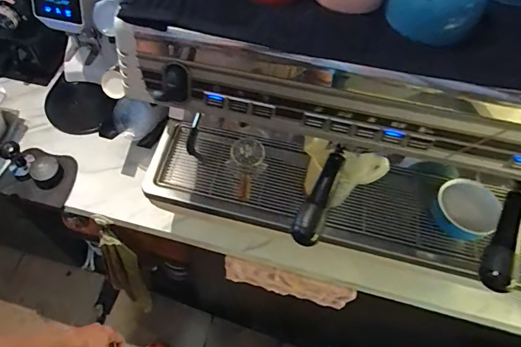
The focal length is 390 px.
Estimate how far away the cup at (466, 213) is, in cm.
63.4
